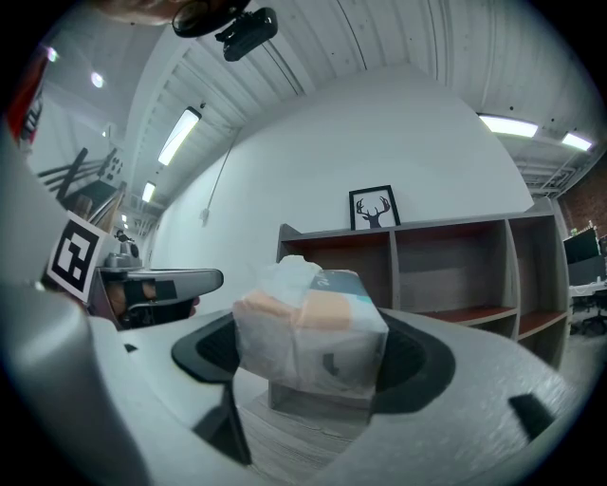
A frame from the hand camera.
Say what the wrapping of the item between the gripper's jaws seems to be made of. It seems to be made of thin, shiny plastic.
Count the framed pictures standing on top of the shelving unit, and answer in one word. One
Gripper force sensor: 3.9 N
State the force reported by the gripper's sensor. 3.9 N
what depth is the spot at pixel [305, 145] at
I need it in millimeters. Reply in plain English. Estimated at 735 mm.
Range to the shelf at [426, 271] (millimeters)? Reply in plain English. 330 mm from the camera.
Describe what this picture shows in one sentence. A gripper holds a plastic-wrapped pack in front of an empty grey shelving unit with a framed deer picture on top, in a room with white walls and ceiling lights.
